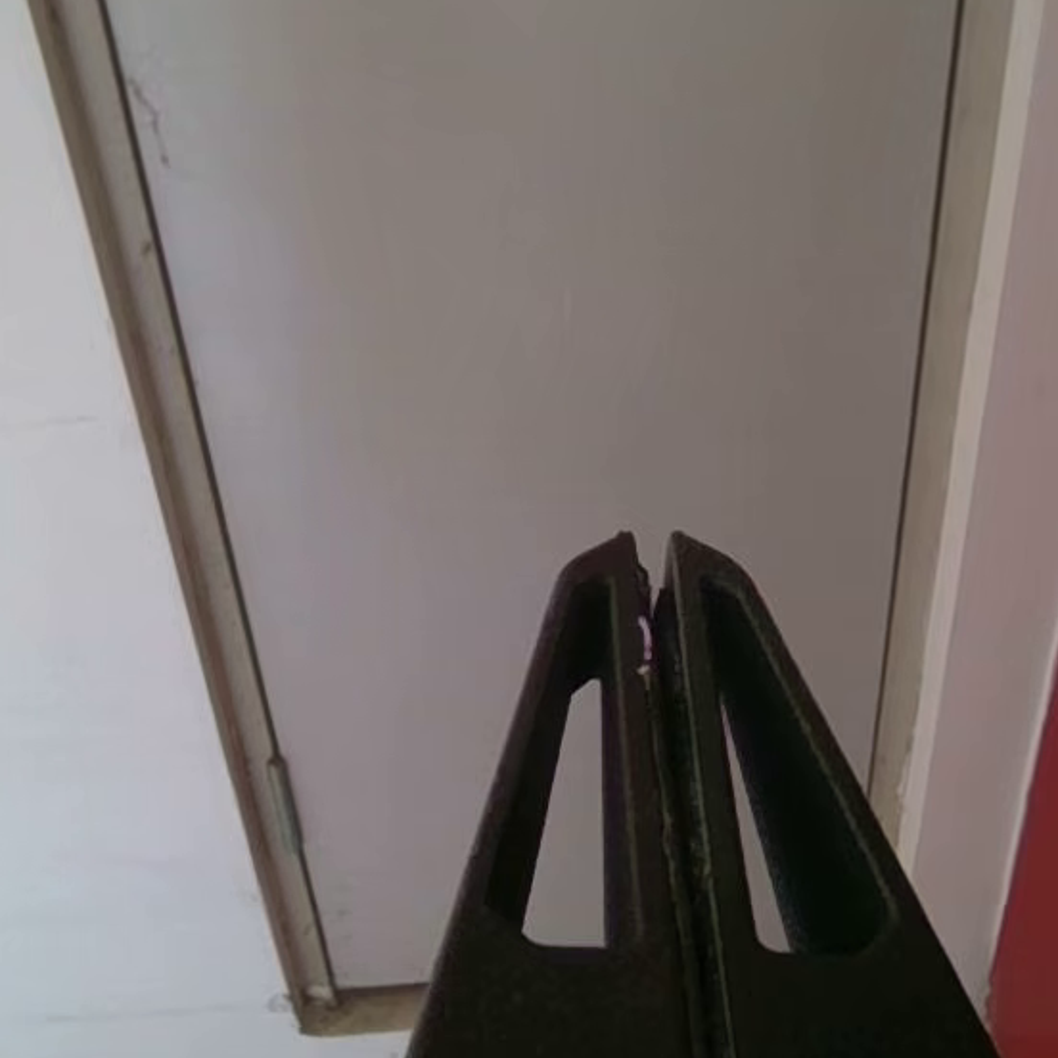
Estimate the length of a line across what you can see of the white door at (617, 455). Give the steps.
Physical size ≈ 49.5 cm
Endpoints: (213, 455), (907, 455)
Size in pixels = 907 − 213 = 694 px
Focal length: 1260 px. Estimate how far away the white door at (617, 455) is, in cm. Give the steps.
Depth = focal length × physical size / size in pixels = 1260 × 49.5 / 694 = 89.9 cm
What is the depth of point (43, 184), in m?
0.755
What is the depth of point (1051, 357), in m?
0.816
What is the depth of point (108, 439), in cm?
85.1
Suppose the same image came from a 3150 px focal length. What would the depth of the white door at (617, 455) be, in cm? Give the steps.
Depth = focal length × physical size / size in pixels = 3150 × 49.5 / 694 = 224.7 cm
